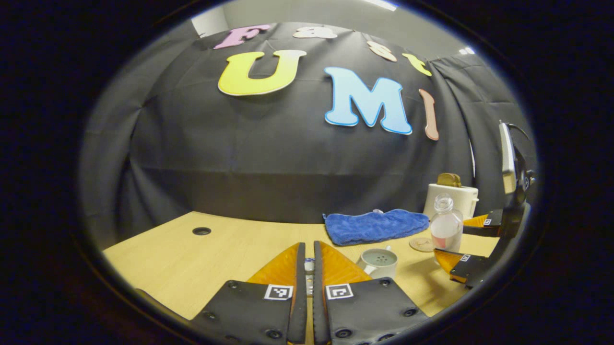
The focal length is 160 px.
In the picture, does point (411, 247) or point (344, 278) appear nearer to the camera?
point (344, 278)

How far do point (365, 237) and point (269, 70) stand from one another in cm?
71.5

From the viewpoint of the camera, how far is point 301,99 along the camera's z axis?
1.587 ft

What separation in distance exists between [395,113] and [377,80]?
20.0cm

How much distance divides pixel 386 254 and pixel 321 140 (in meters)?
0.418

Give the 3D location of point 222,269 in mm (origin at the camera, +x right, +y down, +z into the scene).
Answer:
(-155, 192, 201)

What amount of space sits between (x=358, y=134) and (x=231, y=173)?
1.499 feet

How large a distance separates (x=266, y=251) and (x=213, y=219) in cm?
27.5

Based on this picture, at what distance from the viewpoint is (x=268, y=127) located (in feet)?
1.544

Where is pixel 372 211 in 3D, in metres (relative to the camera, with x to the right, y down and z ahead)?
(0.251, 0.147, 0.531)

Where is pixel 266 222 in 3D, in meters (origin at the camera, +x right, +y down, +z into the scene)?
(-0.140, 0.175, 0.495)

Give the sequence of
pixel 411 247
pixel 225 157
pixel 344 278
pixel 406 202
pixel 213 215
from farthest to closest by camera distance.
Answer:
pixel 406 202 > pixel 213 215 > pixel 225 157 > pixel 411 247 > pixel 344 278

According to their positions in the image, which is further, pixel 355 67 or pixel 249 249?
pixel 355 67

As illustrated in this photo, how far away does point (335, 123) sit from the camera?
49.3cm

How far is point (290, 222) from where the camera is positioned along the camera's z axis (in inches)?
20.05

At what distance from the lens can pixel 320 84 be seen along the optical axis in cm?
48.7

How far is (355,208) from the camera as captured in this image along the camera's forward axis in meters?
0.522

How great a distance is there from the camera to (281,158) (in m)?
0.480

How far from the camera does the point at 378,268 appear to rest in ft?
0.530

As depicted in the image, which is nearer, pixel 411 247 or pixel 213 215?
pixel 411 247

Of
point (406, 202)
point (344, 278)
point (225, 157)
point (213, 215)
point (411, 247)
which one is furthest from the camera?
point (406, 202)

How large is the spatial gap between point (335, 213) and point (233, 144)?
0.438m

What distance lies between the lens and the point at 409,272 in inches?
7.63
